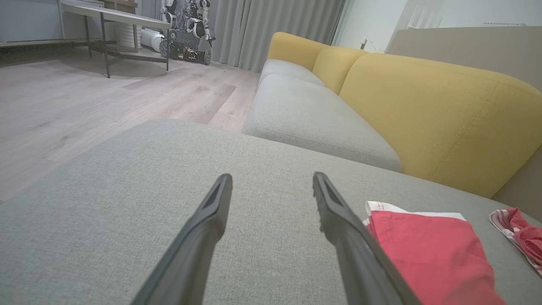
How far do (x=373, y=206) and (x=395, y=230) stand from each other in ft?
0.12

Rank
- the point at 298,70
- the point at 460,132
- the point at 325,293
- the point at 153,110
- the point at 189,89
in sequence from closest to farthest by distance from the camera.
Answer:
the point at 325,293, the point at 460,132, the point at 153,110, the point at 189,89, the point at 298,70

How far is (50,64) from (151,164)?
2.17 meters

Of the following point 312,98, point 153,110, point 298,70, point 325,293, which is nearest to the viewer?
point 325,293

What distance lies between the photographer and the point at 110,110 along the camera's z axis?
1.17 m

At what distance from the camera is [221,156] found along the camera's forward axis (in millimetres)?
364

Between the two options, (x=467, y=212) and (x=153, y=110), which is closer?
(x=467, y=212)

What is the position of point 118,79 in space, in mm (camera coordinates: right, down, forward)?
(-1239, -673, 1630)

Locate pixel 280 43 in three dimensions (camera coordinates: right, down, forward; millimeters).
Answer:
(119, -1541, 2675)

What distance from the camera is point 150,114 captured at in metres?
1.26

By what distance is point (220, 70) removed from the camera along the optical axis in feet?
9.65

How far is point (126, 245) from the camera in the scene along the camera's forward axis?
0.20 meters

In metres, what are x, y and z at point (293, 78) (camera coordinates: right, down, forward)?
(0.155, -0.580, 1.434)

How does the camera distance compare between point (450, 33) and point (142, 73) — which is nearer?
point (450, 33)

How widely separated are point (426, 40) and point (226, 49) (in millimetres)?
3012

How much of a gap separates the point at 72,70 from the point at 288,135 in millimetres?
1975

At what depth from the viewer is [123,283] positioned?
0.17 m

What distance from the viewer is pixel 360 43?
7.188ft

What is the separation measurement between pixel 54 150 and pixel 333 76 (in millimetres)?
1871

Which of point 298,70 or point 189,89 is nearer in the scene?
point 189,89

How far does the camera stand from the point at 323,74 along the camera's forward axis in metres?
2.11

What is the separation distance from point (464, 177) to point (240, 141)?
0.73 metres

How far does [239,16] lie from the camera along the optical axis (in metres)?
3.21
